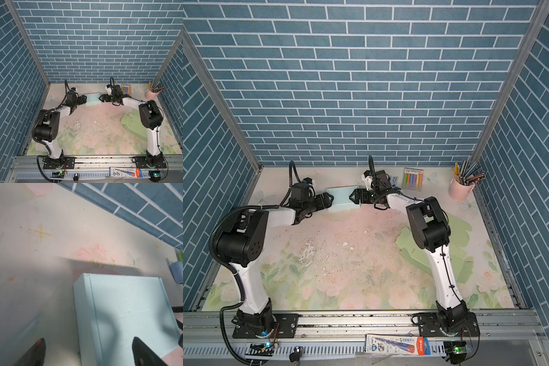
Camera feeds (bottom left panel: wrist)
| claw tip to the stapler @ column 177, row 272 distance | 338 mm. |
